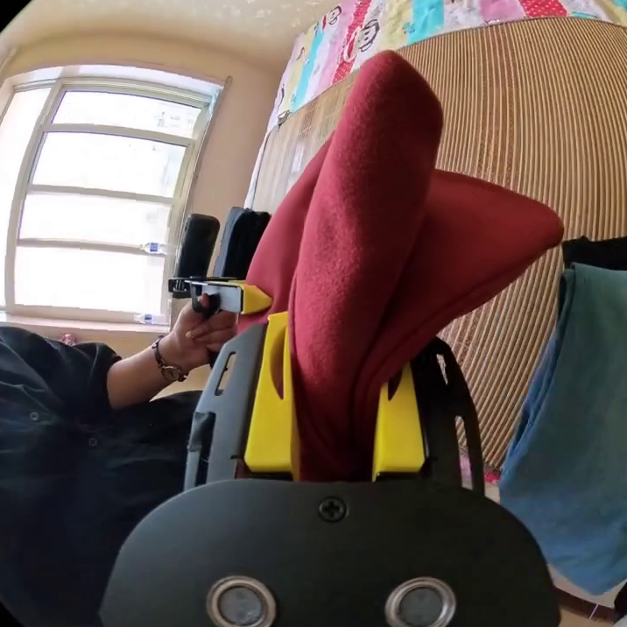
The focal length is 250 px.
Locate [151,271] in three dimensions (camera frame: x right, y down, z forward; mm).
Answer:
(-1240, -326, 1649)

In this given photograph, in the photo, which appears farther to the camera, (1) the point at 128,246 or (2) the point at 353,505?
(1) the point at 128,246

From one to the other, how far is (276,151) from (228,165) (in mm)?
736

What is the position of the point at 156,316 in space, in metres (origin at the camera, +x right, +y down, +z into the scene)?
(-1.245, 0.019, 1.730)

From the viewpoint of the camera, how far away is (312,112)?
2.677ft

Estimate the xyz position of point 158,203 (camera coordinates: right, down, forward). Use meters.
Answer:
(-1.168, -0.821, 1.545)

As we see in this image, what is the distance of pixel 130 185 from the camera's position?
1421mm

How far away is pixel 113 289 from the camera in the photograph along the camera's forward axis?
151.8 centimetres

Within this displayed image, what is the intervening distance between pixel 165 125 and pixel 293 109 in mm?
1277

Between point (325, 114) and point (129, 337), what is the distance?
189.0 cm

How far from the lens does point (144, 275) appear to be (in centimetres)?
162.8

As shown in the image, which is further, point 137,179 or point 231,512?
point 137,179

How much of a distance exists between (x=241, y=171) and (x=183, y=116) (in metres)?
0.766

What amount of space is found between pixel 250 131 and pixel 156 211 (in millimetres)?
914

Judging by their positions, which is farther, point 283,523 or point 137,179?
point 137,179

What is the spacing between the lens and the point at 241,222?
40.70 inches

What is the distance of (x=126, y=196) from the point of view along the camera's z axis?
1410mm

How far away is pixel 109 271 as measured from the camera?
4.837 feet

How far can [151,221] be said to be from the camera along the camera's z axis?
1.552m

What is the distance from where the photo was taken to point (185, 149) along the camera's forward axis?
5.022ft

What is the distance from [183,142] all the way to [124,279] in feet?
3.736
